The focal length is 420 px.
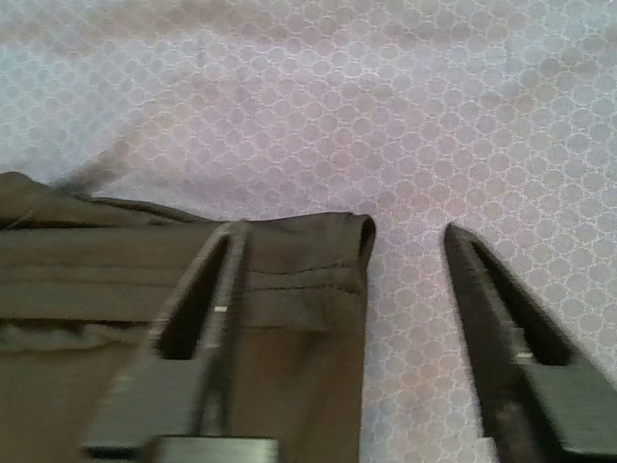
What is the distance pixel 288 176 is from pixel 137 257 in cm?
7.3

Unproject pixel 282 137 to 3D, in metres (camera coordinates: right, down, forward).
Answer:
(-0.012, -0.043, 0.189)

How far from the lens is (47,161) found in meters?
0.199

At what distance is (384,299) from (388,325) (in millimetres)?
12

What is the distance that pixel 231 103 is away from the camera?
0.629 feet

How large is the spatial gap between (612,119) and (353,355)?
0.148 meters

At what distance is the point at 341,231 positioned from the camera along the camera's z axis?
0.538 ft

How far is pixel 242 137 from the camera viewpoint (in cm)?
19.1

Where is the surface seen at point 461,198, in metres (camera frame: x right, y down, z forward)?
(0.067, -0.015, 0.182)

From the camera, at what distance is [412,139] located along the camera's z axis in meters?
0.184

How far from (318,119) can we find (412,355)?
4.50 inches

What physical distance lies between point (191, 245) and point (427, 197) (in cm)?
10.2

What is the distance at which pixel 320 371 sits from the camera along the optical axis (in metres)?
0.160

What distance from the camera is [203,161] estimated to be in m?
0.192

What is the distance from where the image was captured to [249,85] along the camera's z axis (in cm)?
19.1

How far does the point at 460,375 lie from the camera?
0.181 metres

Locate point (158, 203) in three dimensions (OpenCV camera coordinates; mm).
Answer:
(-71, -13, 195)
